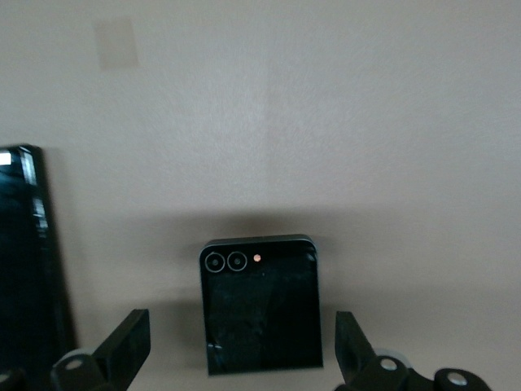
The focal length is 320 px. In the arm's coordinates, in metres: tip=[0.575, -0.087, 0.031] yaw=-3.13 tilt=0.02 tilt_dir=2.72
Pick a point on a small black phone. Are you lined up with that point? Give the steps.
Small black phone: at (259, 281)
Spot straight below the gripper: (244, 301)
Error right in the picture ≈ 0.008 m
Error up in the picture ≈ 0.012 m
Picture right, in the arm's axes = (cos(yaw), sin(yaw)) = (cos(-3.13), sin(-3.13)) = (-1.000, -0.012)
Picture up, in the arm's axes = (-sin(yaw), cos(yaw)) = (0.012, -1.000)
Move = error right × picture right + error up × picture up = 0.008 × (-1.000, -0.012) + 0.012 × (0.012, -1.000) = (-0.008, -0.012) m
Goal = tip + move = (0.575, -0.087) + (-0.008, -0.012) = (0.567, -0.099) m
Length of the move = √((-0.008)² + (-0.012)²) = 0.014 m
Lined up (within 0.02 m)? 0.014 < 0.02, so yes
